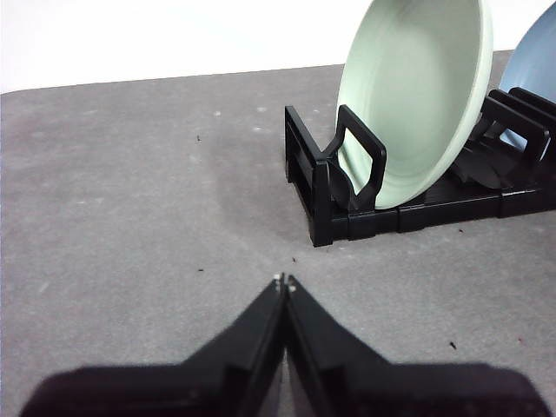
does the spot at column 228, row 87 sit closer to the lens than the green plate at column 418, row 96 does No.
Which is the more distant of the spot at column 217, row 281 and the spot at column 360, row 387? The spot at column 217, row 281.
Is the spot at column 301, row 367 nearer the camera than the spot at column 455, row 201 is? Yes.
Could you estimate how far the spot at column 248, row 267 is from the camera? ~30.4 cm.
Please compute the straight-line distance between the spot at column 301, row 367 and the green plate at column 418, row 96. ~29.2 cm.
What's the distance to the spot at column 540, row 143 from the camera position? ~32.8 cm.
